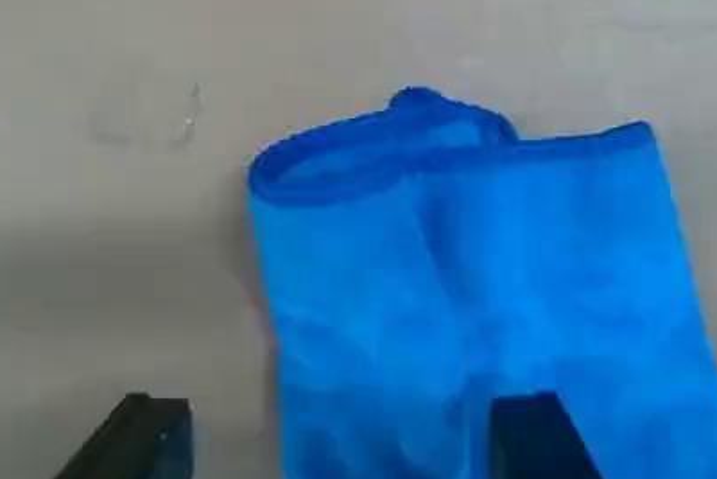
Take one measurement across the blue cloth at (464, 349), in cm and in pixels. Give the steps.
True size ≈ 11.6 cm
Endpoints: (278, 371), (704, 323)
Size in the image = √((704 - 278)² + (371 - 323)²) = 429 px
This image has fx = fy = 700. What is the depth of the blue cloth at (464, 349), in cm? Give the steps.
Depth = focal length · true size / size in the image = 700 · 11.6 / 429 = 18.9 cm
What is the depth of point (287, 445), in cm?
18.5
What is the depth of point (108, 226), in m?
0.199
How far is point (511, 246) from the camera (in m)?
0.175
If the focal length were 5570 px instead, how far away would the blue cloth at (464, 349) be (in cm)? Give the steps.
Depth = focal length · true size / size in the image = 5570 · 11.6 / 429 = 150.6 cm
